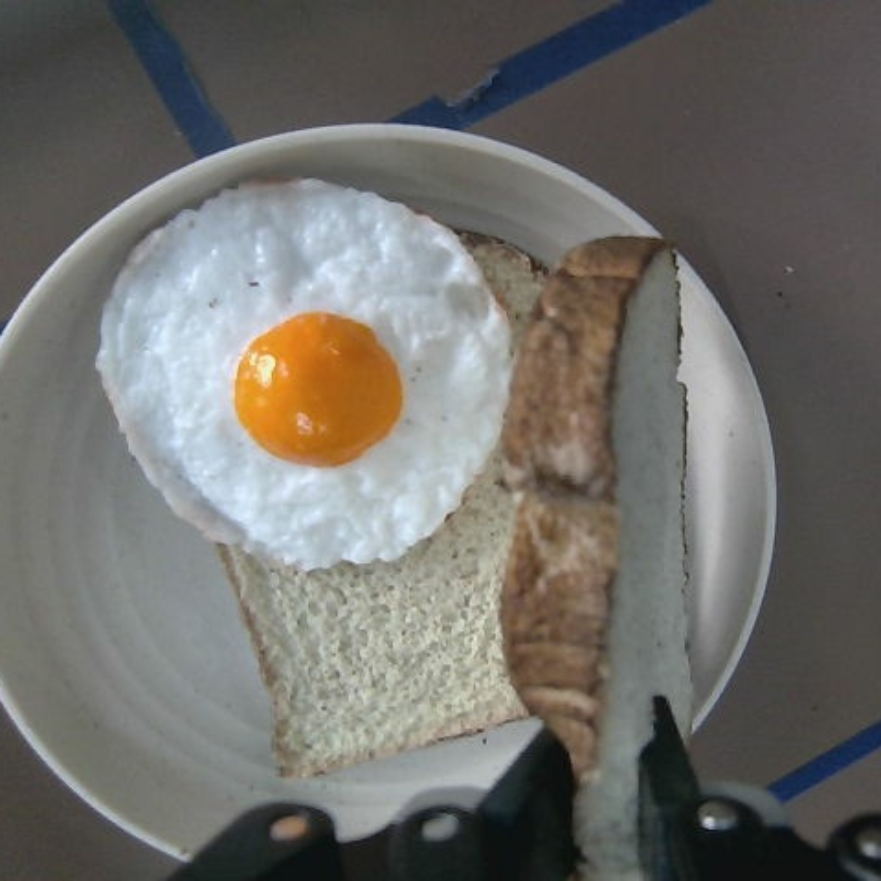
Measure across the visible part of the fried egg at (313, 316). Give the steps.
Real size ≈ 8.8 cm
Edges: (255, 552), (346, 187)
Size in the image = √((346 − 255)² + (552 − 187)²) = 376 px
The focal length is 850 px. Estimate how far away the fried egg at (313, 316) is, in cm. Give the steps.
Distance from the camera = focal length × real size ÷ size in the image = 850 × 8.8 ÷ 376 = 19.9 cm
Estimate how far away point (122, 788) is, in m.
0.212
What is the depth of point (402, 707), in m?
0.226
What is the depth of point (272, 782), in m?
0.234
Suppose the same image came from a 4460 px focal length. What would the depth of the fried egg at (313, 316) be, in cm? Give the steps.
Distance from the camera = focal length × real size ÷ size in the image = 4460 × 8.8 ÷ 376 = 104.4 cm
